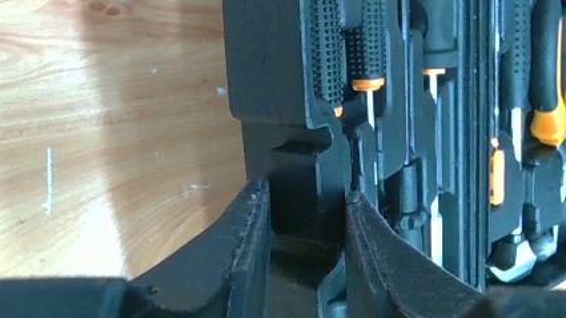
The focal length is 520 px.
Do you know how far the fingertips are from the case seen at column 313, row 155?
It's 2.2 cm.

